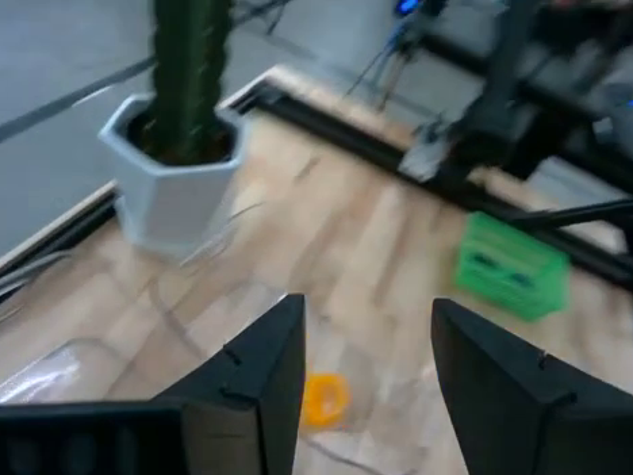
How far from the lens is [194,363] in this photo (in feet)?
1.407

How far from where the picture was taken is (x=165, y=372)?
0.415m

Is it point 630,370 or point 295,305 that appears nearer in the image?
point 295,305

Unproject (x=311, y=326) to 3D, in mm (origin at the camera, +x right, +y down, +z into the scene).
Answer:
(-5, 101, 494)

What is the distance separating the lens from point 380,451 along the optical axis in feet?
1.368

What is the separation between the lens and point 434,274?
1.994 ft

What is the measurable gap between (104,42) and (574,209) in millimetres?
2718

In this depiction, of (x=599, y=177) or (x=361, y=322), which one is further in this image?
(x=599, y=177)

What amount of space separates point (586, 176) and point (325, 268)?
2.345ft

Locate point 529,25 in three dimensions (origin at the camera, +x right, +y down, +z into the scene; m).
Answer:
(0.310, -0.309, 0.620)

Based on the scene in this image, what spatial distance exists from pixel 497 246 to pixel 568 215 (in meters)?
0.134

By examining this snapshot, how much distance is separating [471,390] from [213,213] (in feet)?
1.377

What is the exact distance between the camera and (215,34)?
0.368 meters

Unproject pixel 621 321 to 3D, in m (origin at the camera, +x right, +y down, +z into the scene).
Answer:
(0.468, 0.129, 0.645)

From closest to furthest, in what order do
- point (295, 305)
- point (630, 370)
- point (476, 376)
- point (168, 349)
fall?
point (476, 376) → point (295, 305) → point (168, 349) → point (630, 370)

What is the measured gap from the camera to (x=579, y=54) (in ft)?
2.841

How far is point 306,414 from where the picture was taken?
0.407 m

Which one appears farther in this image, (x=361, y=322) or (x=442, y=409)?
(x=361, y=322)

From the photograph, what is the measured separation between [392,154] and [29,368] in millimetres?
605

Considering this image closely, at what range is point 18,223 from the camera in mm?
1609

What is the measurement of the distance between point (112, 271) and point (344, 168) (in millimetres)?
390

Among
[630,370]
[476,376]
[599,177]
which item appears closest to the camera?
[476,376]

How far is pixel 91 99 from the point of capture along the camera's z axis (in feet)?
7.174
